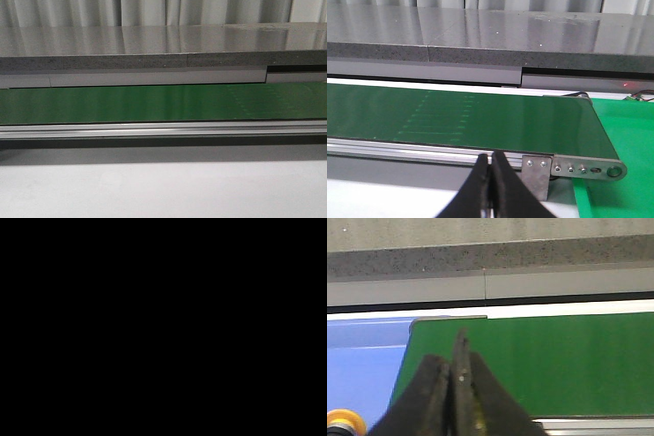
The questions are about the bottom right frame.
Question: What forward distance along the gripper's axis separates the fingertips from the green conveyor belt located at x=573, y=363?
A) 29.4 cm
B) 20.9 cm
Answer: B)

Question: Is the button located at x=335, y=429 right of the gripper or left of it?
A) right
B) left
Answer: B)

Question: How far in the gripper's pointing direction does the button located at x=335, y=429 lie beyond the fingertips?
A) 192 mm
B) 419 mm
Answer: A)

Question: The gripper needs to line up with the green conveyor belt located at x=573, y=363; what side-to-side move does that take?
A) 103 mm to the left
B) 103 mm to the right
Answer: B)

